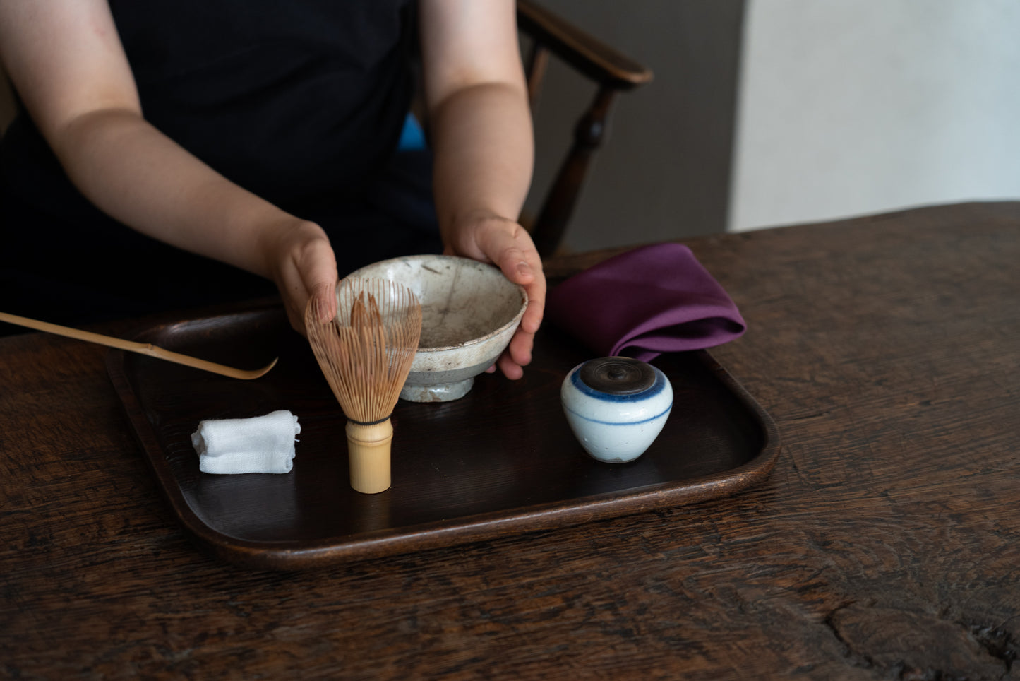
The image puts the white tea bowl near 453,321 at a depth of eighty-nine centimetres.
The purple silk cloth near 646,305 appears at a camera distance of eighty-nine centimetres.
By my estimate, the ceramic tea caddy near 616,406 is seventy-five centimetres from the camera.
The distance between the camera and the bamboo whisk near 366,366 comes out to seventy-two centimetres.
